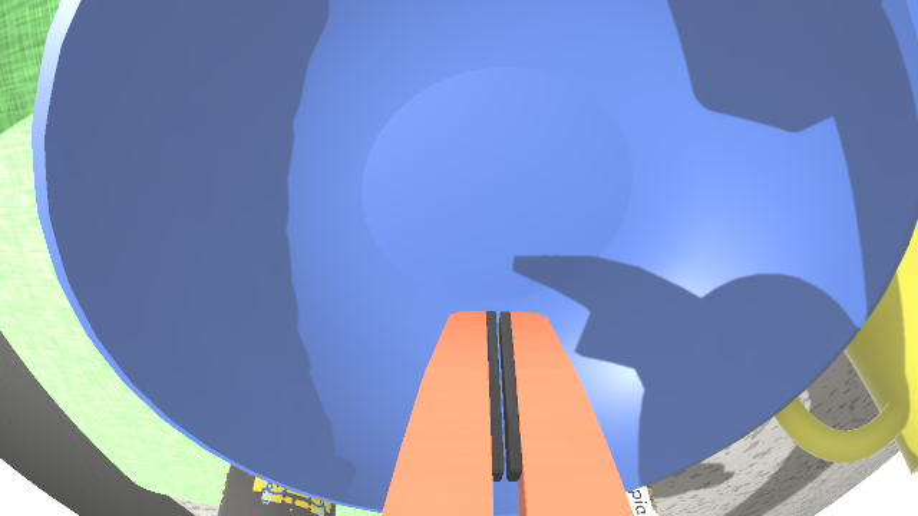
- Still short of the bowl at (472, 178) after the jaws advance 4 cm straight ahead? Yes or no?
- no
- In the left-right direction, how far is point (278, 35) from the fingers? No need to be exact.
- 4 cm to the left
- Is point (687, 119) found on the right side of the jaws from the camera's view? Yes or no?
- yes
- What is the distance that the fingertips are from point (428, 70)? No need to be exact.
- 6 cm
